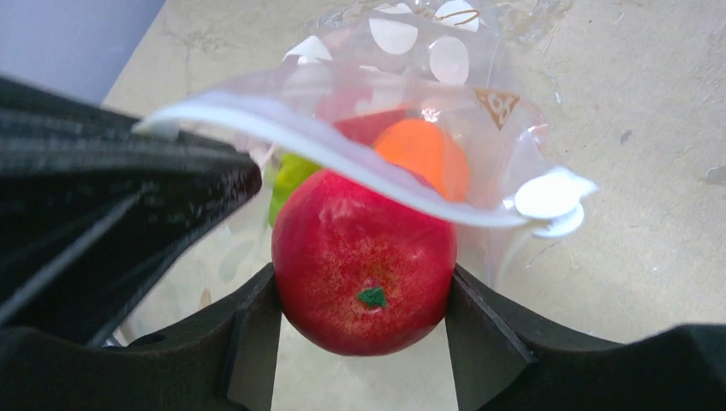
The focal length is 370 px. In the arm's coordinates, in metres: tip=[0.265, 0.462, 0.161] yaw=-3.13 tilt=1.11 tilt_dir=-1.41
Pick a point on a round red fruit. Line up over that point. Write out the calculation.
Round red fruit: pixel (364, 273)
Where the gripper would land: (365, 276)
Gap right in the picture ≈ 0.010 m
Gap up in the picture ≈ -0.002 m
Picture right, in the arm's axes = (cos(yaw), sin(yaw)) = (cos(-3.13), sin(-3.13)) = (-1.000, -0.012)
Picture up, in the arm's axes = (-sin(yaw), cos(yaw)) = (0.012, -1.000)
Move = gap right × picture right + gap up × picture up = 0.010 × (-1.000, -0.012) + (-0.002) × (0.012, -1.000) = (-0.010, 0.002) m
Goal = tip + move = (0.265, 0.462) + (-0.010, 0.002) = (0.255, 0.464) m
Distance to move = √((-0.010)² + 0.002²) = 0.010 m
Lined up already (within 0.02 m)? 0.010 < 0.02, so yes
